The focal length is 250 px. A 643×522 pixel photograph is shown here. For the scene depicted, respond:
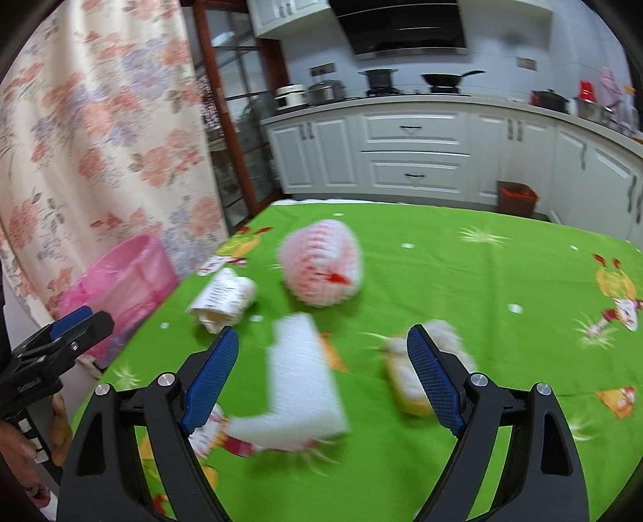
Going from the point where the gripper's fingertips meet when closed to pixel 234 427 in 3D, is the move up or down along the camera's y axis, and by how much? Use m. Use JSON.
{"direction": "down", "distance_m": 0.063}

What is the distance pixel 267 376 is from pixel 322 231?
0.141 metres

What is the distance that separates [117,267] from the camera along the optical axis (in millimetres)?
404

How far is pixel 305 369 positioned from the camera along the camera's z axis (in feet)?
0.474

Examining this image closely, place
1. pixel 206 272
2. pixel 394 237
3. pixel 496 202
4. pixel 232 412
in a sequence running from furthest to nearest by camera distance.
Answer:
pixel 496 202 → pixel 206 272 → pixel 394 237 → pixel 232 412

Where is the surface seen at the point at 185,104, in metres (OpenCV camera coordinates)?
(-0.399, -0.470, 0.525)

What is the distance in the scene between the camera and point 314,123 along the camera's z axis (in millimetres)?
1564

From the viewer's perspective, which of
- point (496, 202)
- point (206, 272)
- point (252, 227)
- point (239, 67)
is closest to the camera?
point (206, 272)

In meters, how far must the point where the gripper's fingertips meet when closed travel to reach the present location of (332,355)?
0.088

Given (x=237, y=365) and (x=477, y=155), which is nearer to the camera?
(x=237, y=365)

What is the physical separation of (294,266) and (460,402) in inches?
7.54

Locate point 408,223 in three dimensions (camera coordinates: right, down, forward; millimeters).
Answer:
(127, -63, 349)

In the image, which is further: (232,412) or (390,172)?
(390,172)

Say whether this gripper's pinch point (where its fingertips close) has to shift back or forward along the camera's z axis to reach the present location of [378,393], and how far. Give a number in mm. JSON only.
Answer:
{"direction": "forward", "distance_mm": 39}

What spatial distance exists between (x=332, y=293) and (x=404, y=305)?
72 mm

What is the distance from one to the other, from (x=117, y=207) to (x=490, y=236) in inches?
28.72

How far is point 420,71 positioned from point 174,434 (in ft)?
7.114

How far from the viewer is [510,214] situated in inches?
41.81

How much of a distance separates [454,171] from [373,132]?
58.2 cm

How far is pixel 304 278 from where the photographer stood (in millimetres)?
226

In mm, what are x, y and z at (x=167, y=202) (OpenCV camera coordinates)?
(-426, -171, 566)

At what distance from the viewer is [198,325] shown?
0.882ft

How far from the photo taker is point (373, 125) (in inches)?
54.72

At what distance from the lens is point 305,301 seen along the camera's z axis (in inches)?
9.50

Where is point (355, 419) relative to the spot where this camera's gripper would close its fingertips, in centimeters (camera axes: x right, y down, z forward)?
(2.3, 7.6, 2.6)

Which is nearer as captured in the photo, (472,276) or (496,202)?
(472,276)

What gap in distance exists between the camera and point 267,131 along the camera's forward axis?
176.9 cm
